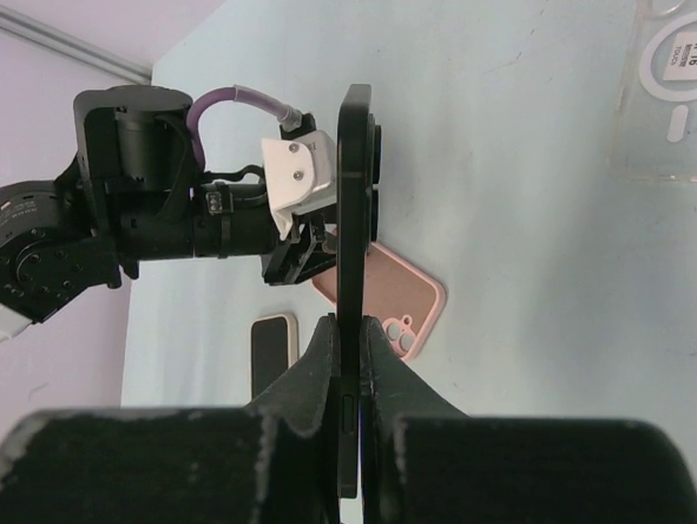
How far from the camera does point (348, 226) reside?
0.119 metres

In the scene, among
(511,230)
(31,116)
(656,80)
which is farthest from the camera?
(31,116)

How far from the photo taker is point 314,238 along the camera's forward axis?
33.8cm

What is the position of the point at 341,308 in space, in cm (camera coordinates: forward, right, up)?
(12.9, -0.2, -1.3)

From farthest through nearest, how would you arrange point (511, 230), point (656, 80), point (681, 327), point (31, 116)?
point (31, 116) > point (511, 230) > point (656, 80) > point (681, 327)

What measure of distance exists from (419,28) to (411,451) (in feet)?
1.554

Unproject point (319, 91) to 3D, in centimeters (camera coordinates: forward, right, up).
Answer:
(53.4, -3.4, 19.6)

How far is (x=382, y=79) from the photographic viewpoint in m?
0.464

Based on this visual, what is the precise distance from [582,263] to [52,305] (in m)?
0.350

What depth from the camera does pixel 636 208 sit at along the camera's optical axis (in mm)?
288

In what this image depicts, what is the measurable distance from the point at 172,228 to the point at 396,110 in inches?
9.48

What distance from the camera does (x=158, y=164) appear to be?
0.296 metres

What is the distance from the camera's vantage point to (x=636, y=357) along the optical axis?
10.90 inches

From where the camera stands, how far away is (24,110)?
78.4 cm

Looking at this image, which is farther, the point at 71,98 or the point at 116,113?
the point at 71,98

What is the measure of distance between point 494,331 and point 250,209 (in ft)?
0.663

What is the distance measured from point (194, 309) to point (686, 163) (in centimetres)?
59.6

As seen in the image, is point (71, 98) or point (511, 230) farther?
point (71, 98)

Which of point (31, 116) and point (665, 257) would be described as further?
point (31, 116)

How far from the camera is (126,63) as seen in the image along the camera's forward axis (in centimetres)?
89.4

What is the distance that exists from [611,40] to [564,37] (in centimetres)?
3.5

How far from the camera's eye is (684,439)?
255 millimetres

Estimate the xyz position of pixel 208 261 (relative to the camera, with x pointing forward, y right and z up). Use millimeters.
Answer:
(657, -199, 1)
